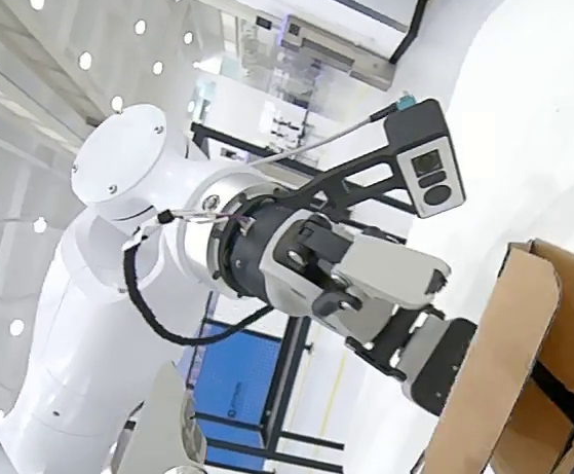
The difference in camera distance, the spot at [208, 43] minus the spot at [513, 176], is 455 cm.
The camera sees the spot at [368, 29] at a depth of 367 cm.
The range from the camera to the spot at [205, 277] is 31 cm.
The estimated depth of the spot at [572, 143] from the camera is 33 cm.
